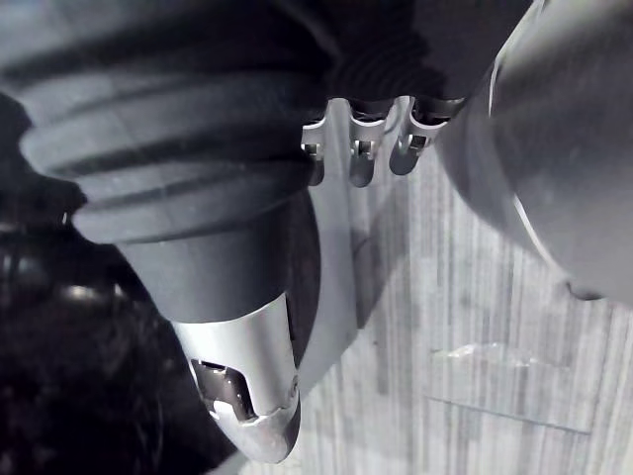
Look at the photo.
<question>How far away does pixel 568,84 sit from the point where this was shot?</question>
<answer>about 177 millimeters</answer>
<question>Give the depth of pixel 339,314 relative to the camera.</question>
<answer>about 638 millimeters</answer>
<question>Compute the norm of the vector from pixel 568,84 to pixel 389,314.</question>
<answer>about 539 millimeters</answer>
<question>From this vantage point, how far off is pixel 379,387?</question>
<answer>about 707 millimeters</answer>
<question>Roughly how far is pixel 384,242 from pixel 421,379 in the actual scene?</question>
<answer>about 311 millimeters</answer>
<question>Give the depth of pixel 384,242 relative to the camera.</question>
<answer>about 629 millimeters</answer>
<question>I'd like to know which is nearer the camera: pixel 417,88 or pixel 421,379.</question>
<answer>pixel 417,88</answer>
